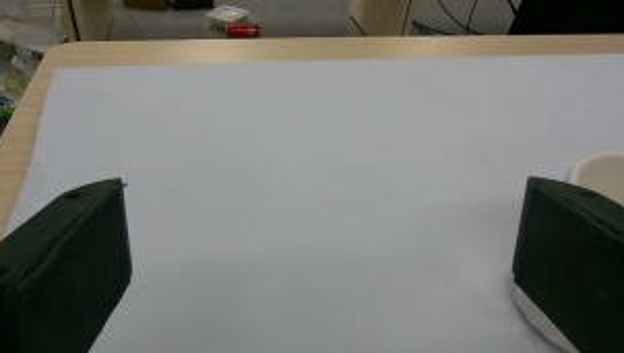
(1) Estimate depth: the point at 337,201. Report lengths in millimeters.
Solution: 258 mm
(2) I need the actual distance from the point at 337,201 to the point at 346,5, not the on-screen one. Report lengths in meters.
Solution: 2.321 m
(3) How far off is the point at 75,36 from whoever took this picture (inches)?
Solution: 58.6 in
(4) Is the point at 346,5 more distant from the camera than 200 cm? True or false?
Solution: true
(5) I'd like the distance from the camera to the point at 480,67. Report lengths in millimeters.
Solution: 405 mm
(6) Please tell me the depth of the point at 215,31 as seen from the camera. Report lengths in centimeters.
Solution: 197.4 cm
